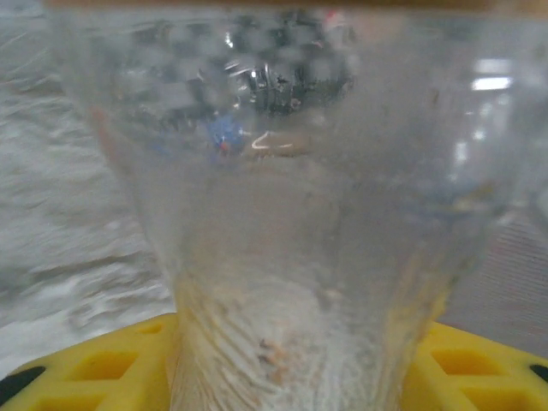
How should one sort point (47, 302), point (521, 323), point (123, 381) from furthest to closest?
point (521, 323)
point (47, 302)
point (123, 381)

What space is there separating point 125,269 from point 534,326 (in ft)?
1.66

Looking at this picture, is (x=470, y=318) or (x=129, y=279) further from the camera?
(x=470, y=318)

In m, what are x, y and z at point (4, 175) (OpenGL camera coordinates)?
(-0.303, 0.033, -0.368)

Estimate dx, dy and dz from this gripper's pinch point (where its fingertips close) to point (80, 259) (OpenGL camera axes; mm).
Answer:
(-209, -21, -256)

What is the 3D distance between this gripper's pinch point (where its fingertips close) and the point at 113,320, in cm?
30.2

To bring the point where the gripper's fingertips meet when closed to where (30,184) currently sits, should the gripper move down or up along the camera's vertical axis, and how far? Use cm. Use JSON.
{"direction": "up", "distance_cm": 5.9}

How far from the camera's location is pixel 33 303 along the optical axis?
0.32 metres

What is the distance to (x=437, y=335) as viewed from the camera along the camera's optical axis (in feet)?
0.25

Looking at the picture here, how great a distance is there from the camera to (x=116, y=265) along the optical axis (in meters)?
0.35

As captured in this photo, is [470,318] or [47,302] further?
[470,318]

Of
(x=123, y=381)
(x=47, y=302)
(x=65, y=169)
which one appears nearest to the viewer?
(x=123, y=381)

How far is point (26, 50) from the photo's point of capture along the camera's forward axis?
0.44m

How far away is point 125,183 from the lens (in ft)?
1.30

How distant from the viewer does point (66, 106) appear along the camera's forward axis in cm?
42.2

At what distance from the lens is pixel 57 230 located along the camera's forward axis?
35.7 centimetres

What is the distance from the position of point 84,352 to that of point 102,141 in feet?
1.31

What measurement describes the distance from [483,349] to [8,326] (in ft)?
1.28

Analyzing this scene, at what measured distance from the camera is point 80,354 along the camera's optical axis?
0.07m

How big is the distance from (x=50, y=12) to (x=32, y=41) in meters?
0.05

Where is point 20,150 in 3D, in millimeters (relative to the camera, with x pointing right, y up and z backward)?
(-299, 65, -384)

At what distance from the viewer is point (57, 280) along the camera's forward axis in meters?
0.34

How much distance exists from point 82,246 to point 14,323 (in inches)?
3.51

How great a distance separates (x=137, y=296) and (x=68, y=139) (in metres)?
0.21

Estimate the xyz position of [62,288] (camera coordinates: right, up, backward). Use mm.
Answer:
(-217, -83, -334)

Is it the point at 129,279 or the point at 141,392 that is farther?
the point at 129,279

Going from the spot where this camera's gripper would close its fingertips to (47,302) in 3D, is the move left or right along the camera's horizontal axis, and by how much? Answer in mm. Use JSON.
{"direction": "left", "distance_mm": 227}
